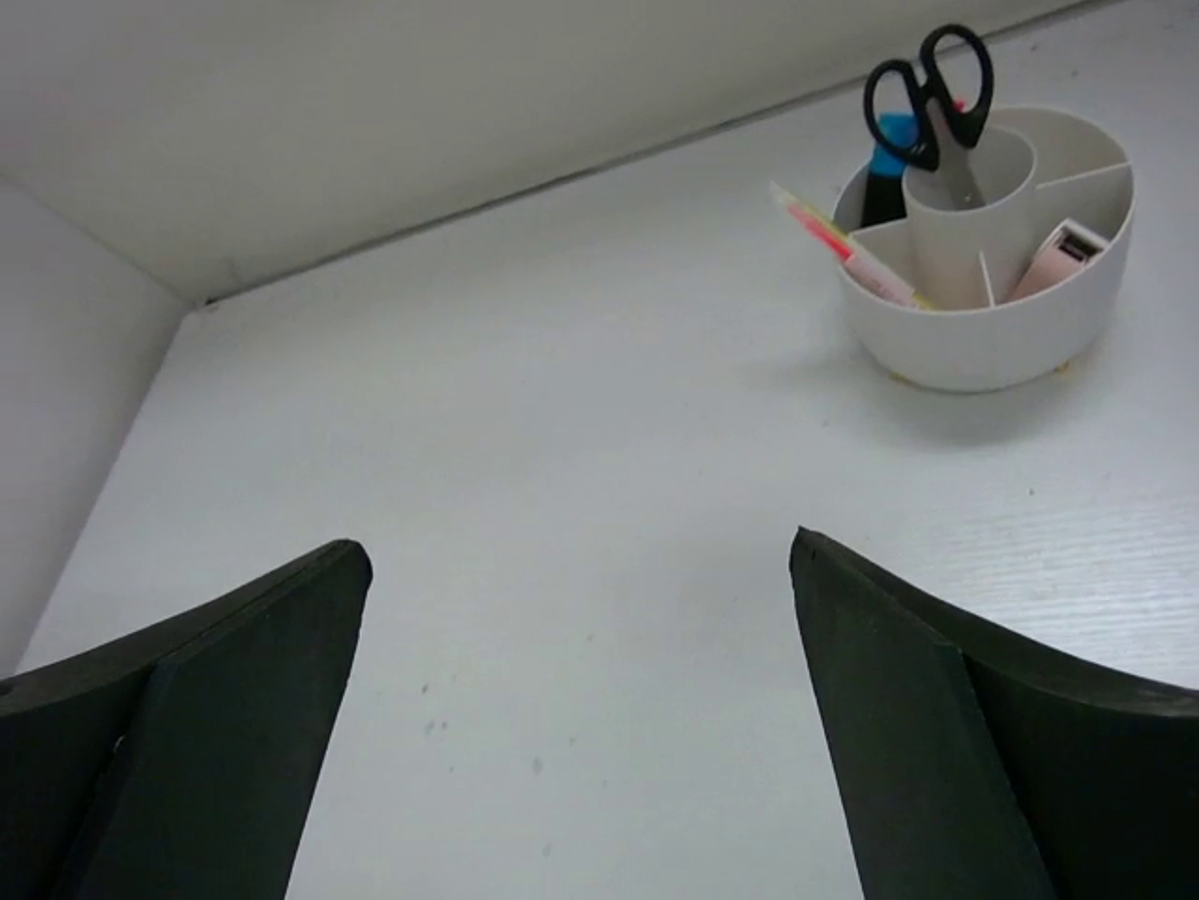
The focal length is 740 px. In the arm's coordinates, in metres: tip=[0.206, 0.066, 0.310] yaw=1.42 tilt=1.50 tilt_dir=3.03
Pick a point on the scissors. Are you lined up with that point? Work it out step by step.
Scissors: at (947, 130)
Going straight down, the gripper lands at: (855, 801)
Gap right in the image ≈ 0.130 m
Gap up in the image ≈ 0.290 m
Image right, in the arm's axes = (cos(yaw), sin(yaw)) = (cos(1.42), sin(1.42)) = (0.150, 0.989)
Image up, in the arm's axes = (-sin(yaw), cos(yaw)) = (-0.989, 0.150)
Move = gap right × image right + gap up × image up = 0.130 × (0.150, 0.989) + 0.290 × (-0.989, 0.150) = (-0.267, 0.172) m
Target = tip + move = (0.206, 0.066) + (-0.267, 0.172) = (-0.061, 0.238) m
Length of the move = √((-0.267)² + 0.172²) = 0.318 m
Lined up (within 0.02 m)? 0.318 ≥ 0.02, so no
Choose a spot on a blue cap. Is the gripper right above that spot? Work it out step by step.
Blue cap: at (896, 126)
Going straight down, the gripper lands at: (855, 801)
Gap right in the image ≈ 0.108 m
Gap up in the image ≈ 0.306 m
Image right, in the arm's axes = (cos(yaw), sin(yaw)) = (cos(1.42), sin(1.42)) = (0.150, 0.989)
Image up, in the arm's axes = (-sin(yaw), cos(yaw)) = (-0.989, 0.150)
Move = gap right × image right + gap up × image up = 0.108 × (0.150, 0.989) + 0.306 × (-0.989, 0.150) = (-0.286, 0.153) m
Target = tip + move = (0.206, 0.066) + (-0.286, 0.153) = (-0.080, 0.219) m
Length of the move = √((-0.286)² + 0.153²) = 0.324 m
Lined up (within 0.02 m)? 0.324 ≥ 0.02, so no
